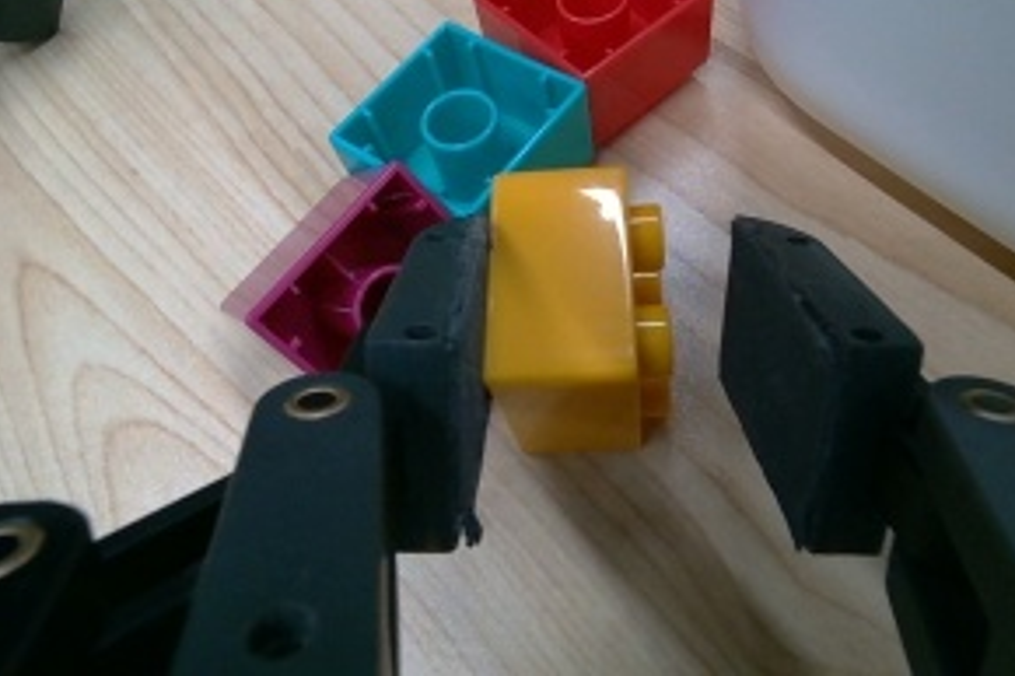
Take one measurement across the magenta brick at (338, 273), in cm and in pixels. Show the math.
Physical size ≈ 3.1 cm
Endpoints: (271, 343), (422, 187)
Size in the image = √((422 − 271)² + (343 − 187)²) = 217 px
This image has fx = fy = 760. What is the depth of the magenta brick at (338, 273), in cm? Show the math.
Depth = focal length × physical size ÷ size in the image = 760 × 3.1 ÷ 217 = 10.9 cm
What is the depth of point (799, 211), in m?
0.135
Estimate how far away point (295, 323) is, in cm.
10.8
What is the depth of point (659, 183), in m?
0.141
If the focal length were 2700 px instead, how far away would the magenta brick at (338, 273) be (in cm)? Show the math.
Depth = focal length × physical size ÷ size in the image = 2700 × 3.1 ÷ 217 = 38.6 cm
